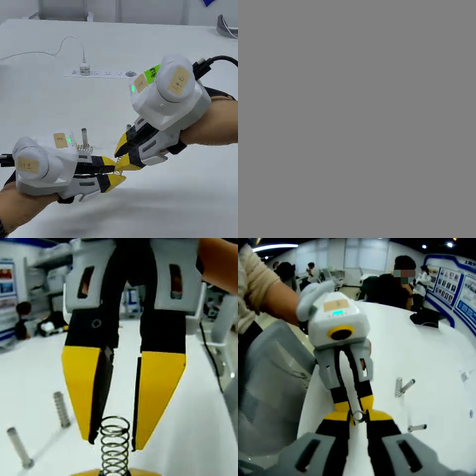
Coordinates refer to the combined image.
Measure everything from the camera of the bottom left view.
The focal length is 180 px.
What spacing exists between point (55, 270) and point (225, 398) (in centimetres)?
299.8

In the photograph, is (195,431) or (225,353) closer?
(195,431)

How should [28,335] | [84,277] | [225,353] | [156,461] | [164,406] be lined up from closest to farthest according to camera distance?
[164,406] < [84,277] < [156,461] < [225,353] < [28,335]

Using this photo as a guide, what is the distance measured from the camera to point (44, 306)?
291.1 cm

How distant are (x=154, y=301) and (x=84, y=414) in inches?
2.54

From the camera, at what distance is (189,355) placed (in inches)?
22.11

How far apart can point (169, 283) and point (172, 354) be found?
0.130 feet

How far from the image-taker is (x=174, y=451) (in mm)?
193

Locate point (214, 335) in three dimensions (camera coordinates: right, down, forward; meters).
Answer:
(0.708, -0.183, 1.221)

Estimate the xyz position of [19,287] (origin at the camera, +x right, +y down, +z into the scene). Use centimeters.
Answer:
(-147.2, -111.6, 232.2)

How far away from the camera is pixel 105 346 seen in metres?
0.089

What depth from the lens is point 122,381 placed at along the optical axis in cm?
40.0

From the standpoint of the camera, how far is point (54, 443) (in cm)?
21.8

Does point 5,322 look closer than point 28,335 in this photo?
No

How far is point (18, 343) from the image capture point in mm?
1114

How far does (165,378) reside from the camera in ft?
0.246

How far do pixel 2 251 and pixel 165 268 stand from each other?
2881 millimetres
